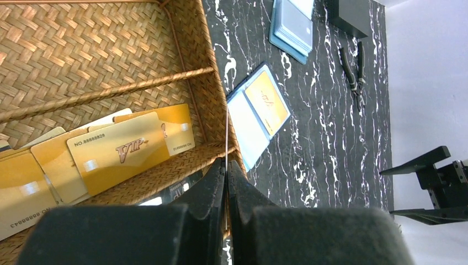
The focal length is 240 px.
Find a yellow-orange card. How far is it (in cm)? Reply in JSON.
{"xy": [114, 152], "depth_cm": 22.0}
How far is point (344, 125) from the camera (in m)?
0.55
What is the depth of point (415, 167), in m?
0.47
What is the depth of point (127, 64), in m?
0.24
